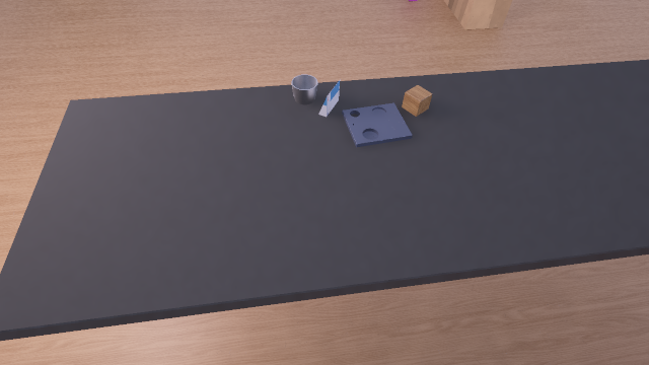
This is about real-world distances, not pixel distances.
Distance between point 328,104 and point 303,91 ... 59 mm
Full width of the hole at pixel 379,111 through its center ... 31 mm
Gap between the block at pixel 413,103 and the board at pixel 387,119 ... 15 mm
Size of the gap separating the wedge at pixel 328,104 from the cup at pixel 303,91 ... 27 mm
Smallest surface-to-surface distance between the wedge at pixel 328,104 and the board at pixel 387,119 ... 24 mm
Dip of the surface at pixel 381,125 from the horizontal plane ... 0 degrees
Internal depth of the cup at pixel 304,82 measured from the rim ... 40 mm
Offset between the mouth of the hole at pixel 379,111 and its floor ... 4 mm
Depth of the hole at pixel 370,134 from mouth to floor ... 8 mm
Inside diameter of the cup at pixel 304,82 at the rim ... 52 mm
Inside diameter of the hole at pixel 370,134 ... 33 mm
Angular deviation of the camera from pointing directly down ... 40 degrees
